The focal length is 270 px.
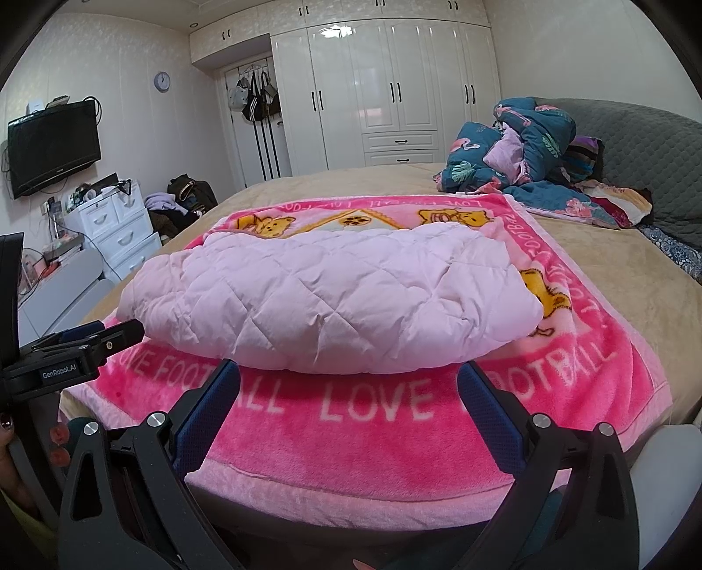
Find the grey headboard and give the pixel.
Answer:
(649,140)

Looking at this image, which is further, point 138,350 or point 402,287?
point 138,350

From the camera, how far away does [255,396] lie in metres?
0.289

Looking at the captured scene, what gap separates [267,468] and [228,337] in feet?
0.499

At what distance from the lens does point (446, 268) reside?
31.0 cm

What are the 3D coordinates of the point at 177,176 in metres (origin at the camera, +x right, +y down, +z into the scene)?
(-1.735, -1.121, 2.139)

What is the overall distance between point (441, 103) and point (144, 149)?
2906 mm

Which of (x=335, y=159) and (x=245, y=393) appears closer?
(x=245, y=393)

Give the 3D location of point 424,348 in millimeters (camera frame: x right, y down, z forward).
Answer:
(71, 57, 244)

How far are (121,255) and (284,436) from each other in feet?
5.514

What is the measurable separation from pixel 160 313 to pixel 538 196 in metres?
1.108

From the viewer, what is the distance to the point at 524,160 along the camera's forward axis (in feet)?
2.838

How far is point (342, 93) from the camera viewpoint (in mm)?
2212

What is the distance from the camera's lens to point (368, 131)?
2.436 m

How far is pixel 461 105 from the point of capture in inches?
85.31

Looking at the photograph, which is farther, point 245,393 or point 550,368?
point 245,393

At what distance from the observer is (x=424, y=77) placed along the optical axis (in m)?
2.043

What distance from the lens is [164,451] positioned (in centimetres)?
5.2
